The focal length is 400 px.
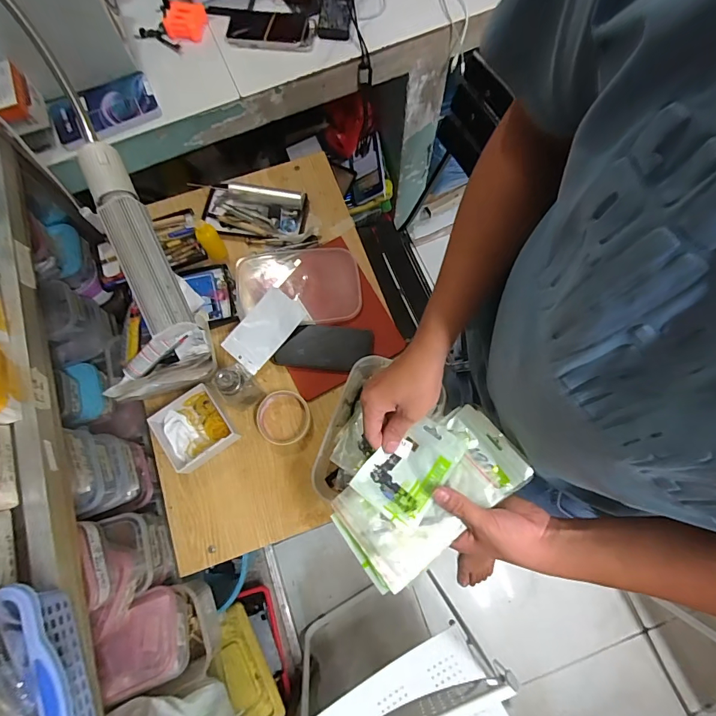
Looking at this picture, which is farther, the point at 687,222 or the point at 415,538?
the point at 415,538

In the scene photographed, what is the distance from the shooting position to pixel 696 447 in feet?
0.777

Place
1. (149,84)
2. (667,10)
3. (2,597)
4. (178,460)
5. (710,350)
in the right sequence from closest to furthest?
1. (667,10)
2. (710,350)
3. (2,597)
4. (178,460)
5. (149,84)

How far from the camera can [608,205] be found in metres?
0.225

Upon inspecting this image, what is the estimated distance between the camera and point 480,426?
0.467 metres

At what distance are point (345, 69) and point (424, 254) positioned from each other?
2.615ft

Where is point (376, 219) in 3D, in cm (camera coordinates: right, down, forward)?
(5.6, -42.2, 122.8)

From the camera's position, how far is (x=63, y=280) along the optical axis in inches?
28.12

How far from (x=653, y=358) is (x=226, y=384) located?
493mm

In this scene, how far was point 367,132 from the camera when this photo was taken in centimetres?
102.9

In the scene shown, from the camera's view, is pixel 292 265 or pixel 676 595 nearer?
pixel 676 595

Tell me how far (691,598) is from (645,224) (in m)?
0.331

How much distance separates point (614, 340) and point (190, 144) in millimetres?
795

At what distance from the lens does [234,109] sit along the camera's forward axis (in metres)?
0.736

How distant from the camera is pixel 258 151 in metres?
1.152

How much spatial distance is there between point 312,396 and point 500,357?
0.352 meters

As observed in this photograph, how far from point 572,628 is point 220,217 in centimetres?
146.2

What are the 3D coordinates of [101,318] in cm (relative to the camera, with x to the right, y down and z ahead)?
(-49.3, -7.7, 77.6)

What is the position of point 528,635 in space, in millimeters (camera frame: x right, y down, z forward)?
(503, 821, 1196)

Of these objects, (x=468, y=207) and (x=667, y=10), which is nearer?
(x=667, y=10)

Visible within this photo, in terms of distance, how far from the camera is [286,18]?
2.457 ft

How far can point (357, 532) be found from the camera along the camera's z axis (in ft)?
1.445

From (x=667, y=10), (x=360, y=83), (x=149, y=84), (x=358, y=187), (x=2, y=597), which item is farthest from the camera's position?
(x=358, y=187)
